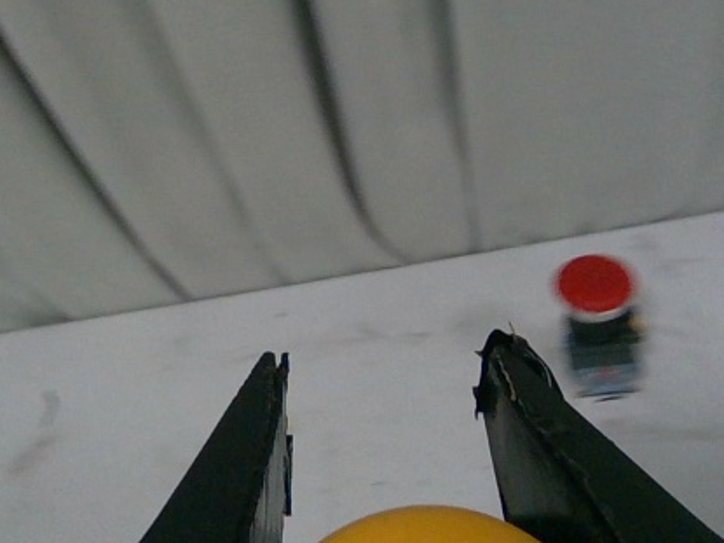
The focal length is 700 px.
0.07m wide hole, the red-capped button pass or not
a) No b) Yes
b

